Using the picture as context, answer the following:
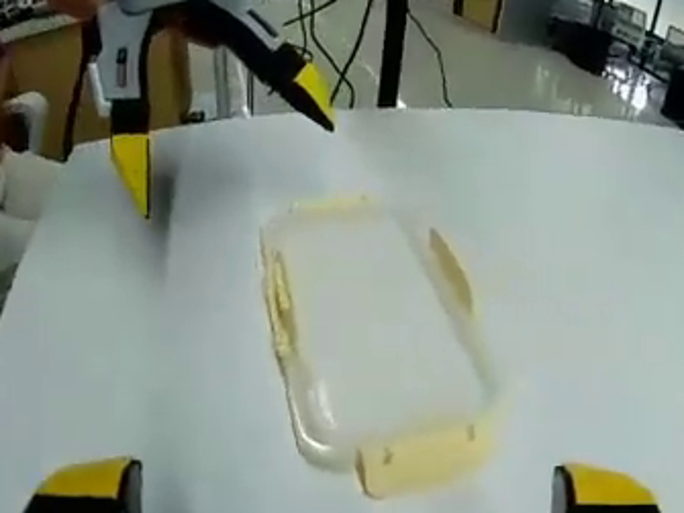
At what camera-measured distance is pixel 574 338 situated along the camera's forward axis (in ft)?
0.796

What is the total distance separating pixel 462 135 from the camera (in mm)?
440

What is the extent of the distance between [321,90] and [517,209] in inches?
7.38

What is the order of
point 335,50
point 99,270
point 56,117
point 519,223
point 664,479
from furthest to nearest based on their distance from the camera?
1. point 335,50
2. point 56,117
3. point 519,223
4. point 99,270
5. point 664,479

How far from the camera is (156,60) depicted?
138.8 centimetres

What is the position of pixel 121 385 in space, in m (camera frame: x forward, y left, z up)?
(0.200, 0.117, -0.068)

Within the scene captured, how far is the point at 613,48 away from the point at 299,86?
15.972ft

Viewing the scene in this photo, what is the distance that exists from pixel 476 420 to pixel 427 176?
0.742ft

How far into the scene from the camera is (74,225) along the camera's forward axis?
11.53 inches

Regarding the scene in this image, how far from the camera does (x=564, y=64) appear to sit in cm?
348.2

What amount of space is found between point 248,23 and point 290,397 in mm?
233

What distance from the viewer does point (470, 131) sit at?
451 millimetres

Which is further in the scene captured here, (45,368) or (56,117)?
(56,117)

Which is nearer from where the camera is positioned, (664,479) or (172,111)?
(664,479)

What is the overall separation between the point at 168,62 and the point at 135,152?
4.796 feet

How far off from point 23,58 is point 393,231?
1.750 metres

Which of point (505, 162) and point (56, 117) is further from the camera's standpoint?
point (56, 117)

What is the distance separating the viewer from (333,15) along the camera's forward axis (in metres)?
3.729

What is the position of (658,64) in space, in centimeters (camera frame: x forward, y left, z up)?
(324.6, -328.3, 200.6)

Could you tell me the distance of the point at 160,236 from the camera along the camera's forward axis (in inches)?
11.37

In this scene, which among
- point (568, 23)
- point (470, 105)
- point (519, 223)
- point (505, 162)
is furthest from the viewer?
point (568, 23)

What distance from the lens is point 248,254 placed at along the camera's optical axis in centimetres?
28.0

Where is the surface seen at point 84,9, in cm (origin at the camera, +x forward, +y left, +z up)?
(21.6, 17.2, 16.7)
